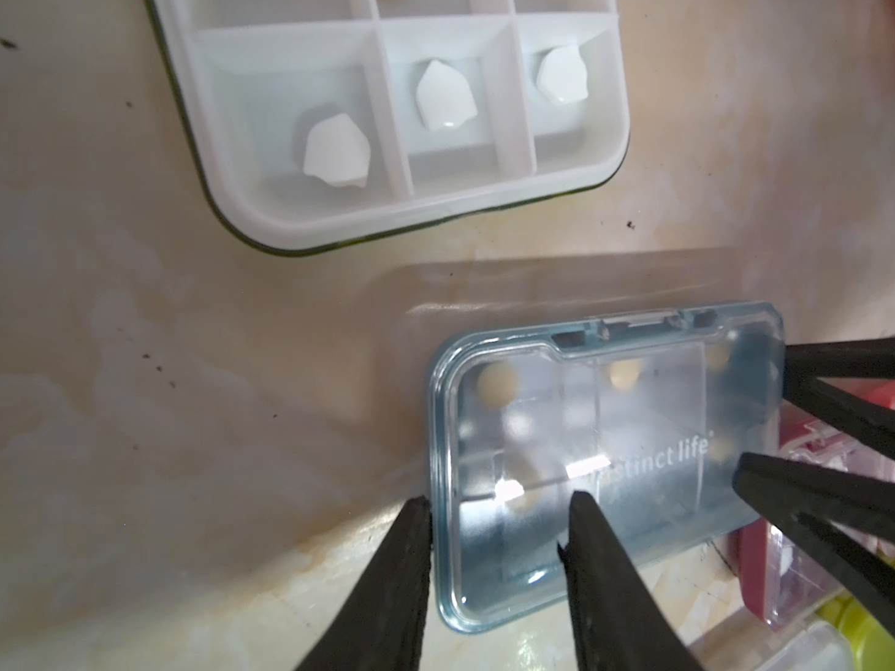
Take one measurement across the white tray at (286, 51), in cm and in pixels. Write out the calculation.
True size ≈ 9.2 cm
Edge pixels: (181, 94), (626, 94)
Apparent size = 626 - 181 = 445 px
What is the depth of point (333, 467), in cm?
9.6
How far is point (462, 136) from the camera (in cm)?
9.6
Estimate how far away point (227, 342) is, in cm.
8.5
